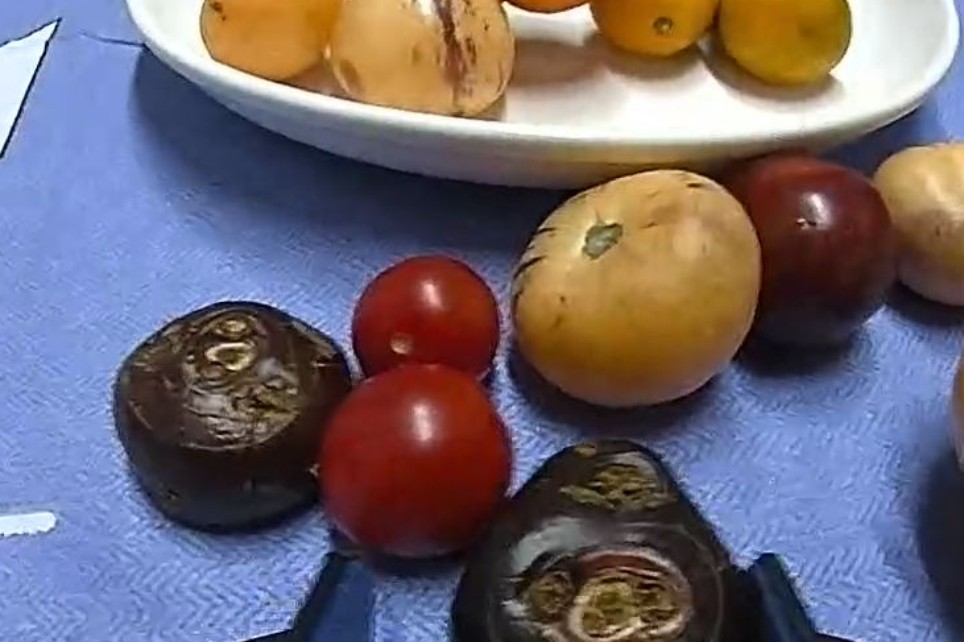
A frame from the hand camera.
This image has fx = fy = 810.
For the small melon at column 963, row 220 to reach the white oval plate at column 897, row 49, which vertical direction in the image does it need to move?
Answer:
up
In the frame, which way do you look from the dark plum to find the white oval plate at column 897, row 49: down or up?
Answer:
up
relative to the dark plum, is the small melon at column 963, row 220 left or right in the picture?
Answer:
right
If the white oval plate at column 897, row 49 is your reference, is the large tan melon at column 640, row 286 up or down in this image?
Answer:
down
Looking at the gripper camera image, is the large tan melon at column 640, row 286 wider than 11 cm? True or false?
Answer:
false
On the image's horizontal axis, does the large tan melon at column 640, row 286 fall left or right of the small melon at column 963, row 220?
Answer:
left
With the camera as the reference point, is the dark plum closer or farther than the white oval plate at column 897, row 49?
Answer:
closer
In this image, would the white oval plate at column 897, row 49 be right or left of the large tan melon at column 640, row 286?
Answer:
right
